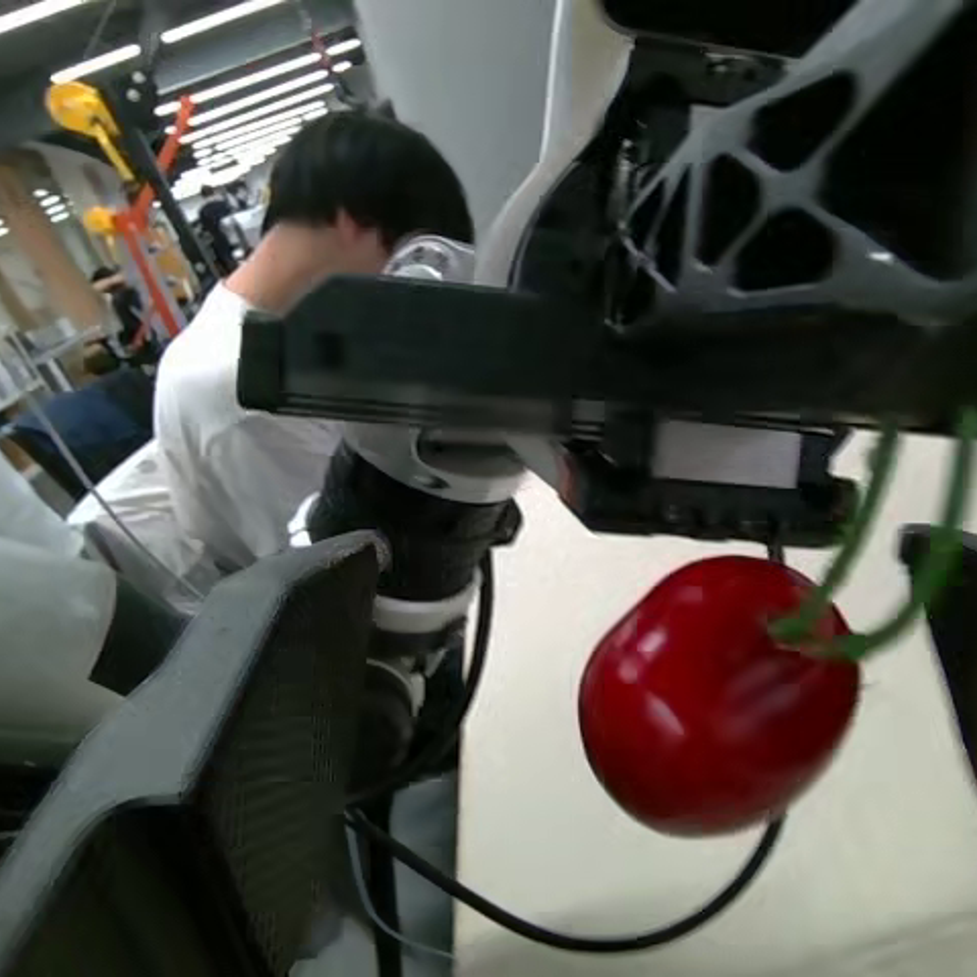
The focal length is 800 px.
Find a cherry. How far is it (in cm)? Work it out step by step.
Position in the image: (719, 695)
Endpoints: (631, 610), (806, 784)
Apparent size = √((806 − 631)² + (784 − 610)²) = 247 px
True size ≈ 2.5 cm
Depth = focal length × true size / apparent size = 800 × 2.5 / 247 = 8.1 cm
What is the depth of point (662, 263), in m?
0.078
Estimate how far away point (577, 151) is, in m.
0.113
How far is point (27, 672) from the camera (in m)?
0.240
